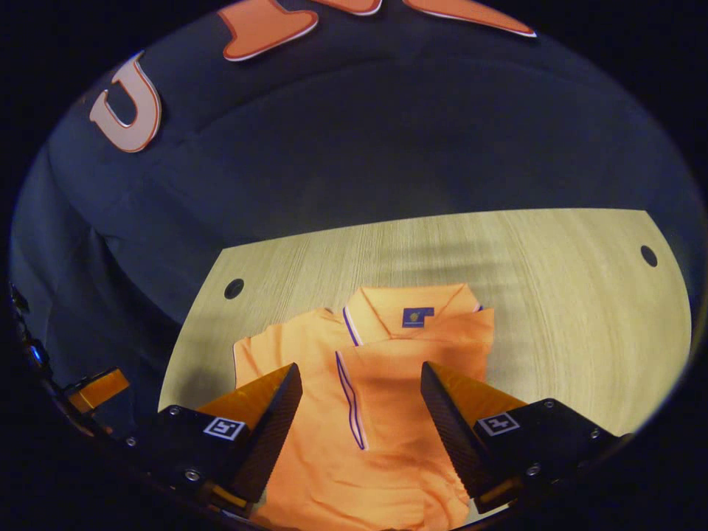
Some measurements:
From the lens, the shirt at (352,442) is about 0.18 metres away.
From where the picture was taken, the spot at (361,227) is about 0.43 metres away.
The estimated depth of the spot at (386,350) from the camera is 0.25 metres.
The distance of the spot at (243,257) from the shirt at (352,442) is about 0.47 metres.
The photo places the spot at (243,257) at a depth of 0.50 metres.
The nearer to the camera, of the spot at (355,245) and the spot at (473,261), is the spot at (473,261).
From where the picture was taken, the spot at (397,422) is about 0.19 metres away.
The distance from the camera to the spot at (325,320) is 0.32 metres.
